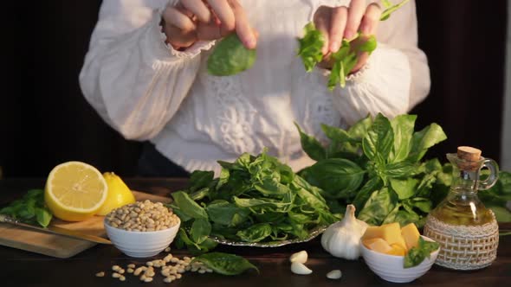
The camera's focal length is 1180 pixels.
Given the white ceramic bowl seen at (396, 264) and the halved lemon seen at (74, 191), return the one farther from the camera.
halved lemon
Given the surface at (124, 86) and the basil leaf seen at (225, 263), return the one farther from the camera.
surface at (124, 86)
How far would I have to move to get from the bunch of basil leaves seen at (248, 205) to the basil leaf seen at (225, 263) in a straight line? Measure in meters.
0.08
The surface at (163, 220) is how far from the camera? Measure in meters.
1.24
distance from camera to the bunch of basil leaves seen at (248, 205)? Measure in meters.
1.24
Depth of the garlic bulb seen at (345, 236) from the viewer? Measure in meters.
1.23
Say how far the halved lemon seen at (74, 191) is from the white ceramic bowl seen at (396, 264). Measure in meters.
0.39
